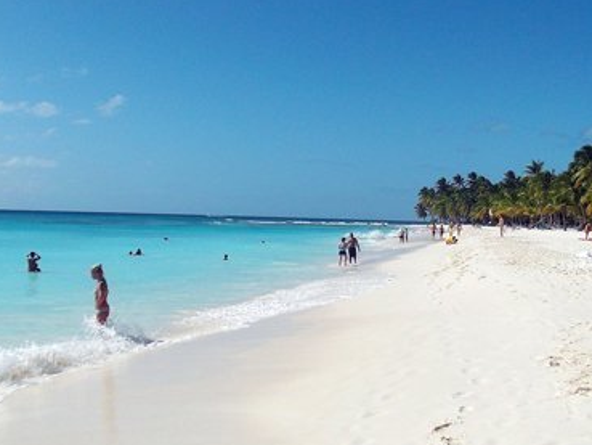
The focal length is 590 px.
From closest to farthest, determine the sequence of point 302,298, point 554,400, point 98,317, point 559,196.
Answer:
point 554,400 → point 98,317 → point 302,298 → point 559,196

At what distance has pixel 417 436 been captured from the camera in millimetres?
5128

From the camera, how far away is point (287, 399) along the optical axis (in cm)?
699

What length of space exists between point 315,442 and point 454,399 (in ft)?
5.38

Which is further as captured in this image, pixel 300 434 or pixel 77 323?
pixel 77 323

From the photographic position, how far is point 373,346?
956cm

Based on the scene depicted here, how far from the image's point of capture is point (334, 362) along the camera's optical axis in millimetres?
8806

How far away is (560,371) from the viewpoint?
658 cm

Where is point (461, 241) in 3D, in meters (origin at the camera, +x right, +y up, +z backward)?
(13.85, -1.64, -48.74)

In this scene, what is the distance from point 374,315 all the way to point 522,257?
13166 mm

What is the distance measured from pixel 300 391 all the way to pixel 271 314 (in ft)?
23.7

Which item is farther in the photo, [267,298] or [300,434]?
[267,298]

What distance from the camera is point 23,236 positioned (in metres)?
62.9

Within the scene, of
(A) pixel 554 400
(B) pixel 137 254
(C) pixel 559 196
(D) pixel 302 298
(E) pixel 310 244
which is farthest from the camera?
(C) pixel 559 196

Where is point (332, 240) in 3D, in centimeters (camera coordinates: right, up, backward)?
(460, -222, -7232)

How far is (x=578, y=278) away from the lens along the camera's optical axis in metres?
15.6

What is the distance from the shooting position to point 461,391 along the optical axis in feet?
20.7

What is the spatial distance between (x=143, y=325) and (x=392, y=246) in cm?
4131

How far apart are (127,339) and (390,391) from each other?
6005mm

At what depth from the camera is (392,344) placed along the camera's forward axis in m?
9.41

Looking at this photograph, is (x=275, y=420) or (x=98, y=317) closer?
(x=275, y=420)

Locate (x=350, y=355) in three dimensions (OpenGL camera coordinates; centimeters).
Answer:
(85, -207, -910)

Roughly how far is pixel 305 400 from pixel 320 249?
42.4 m
